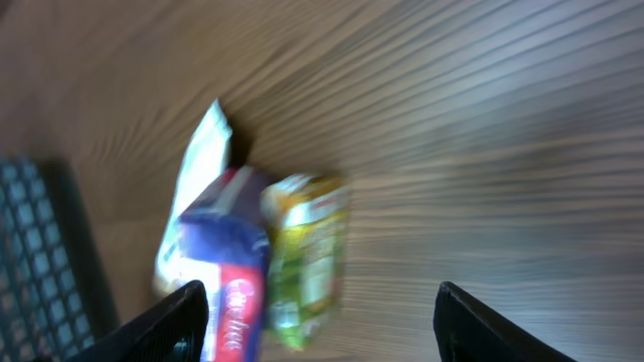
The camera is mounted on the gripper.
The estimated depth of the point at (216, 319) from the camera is 20.6 cm.
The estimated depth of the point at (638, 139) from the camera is 17.0 cm.
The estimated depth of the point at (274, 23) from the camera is 27.1 cm.
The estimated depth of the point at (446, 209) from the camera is 22.9 cm.
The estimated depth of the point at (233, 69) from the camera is 30.4 cm.
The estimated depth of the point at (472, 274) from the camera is 22.8 cm.
